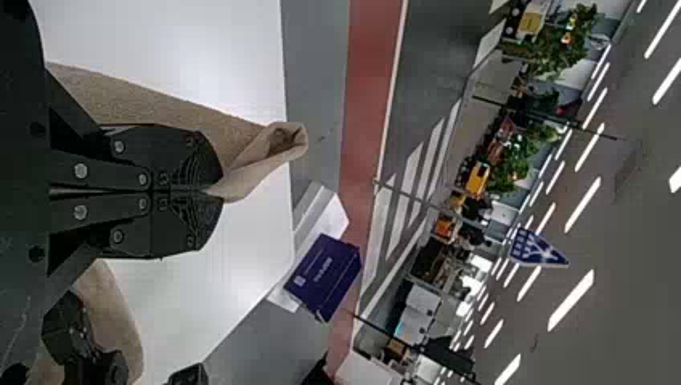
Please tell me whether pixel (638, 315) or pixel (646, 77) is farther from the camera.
Looks like pixel (646, 77).
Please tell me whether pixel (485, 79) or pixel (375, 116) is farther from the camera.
Looks like pixel (485, 79).
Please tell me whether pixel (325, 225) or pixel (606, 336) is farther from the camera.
Looks like pixel (606, 336).
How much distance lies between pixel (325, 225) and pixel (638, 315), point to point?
roughly 3.02m
